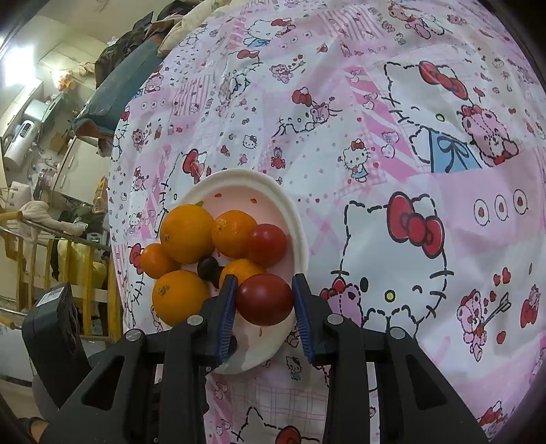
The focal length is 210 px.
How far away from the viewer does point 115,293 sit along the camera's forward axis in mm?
1116

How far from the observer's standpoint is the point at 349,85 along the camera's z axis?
0.168 meters

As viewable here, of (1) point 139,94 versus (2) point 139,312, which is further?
(1) point 139,94

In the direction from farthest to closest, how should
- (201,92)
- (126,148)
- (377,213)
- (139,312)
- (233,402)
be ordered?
(126,148) → (201,92) → (139,312) → (233,402) → (377,213)

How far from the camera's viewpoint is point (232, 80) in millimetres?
263

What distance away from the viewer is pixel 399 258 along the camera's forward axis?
0.113 metres

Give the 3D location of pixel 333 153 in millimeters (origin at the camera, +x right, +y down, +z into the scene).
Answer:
(58, -63, 164)

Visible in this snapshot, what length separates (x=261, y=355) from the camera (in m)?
0.136

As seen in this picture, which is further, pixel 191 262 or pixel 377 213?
pixel 191 262

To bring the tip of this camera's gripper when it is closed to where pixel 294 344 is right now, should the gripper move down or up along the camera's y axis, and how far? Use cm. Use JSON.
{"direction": "down", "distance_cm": 5.2}

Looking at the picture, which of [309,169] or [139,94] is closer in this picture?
[309,169]

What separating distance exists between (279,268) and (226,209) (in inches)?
3.57

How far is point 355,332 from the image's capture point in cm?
6.7

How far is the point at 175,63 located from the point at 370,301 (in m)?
0.568

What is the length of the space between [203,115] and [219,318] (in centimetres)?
31.9

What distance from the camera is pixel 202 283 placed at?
19.8 centimetres

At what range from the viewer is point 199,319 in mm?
76

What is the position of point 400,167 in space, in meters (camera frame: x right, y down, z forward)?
(0.096, -0.042, 0.123)

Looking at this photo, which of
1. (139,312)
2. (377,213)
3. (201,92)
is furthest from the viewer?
(201,92)

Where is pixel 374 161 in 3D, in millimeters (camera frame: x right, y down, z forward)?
(82, -49, 136)

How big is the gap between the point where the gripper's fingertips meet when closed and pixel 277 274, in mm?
40

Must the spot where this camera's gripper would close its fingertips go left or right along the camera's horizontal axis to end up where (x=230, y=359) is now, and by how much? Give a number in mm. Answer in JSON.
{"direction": "left", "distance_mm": 31}

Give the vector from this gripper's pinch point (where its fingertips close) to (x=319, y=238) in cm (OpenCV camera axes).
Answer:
(4.0, -2.8, 2.6)

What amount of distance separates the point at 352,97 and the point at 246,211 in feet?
0.516

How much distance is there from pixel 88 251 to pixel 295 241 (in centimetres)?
168.4

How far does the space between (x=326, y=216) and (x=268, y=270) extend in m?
0.064

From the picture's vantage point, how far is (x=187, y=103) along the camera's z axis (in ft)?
1.055
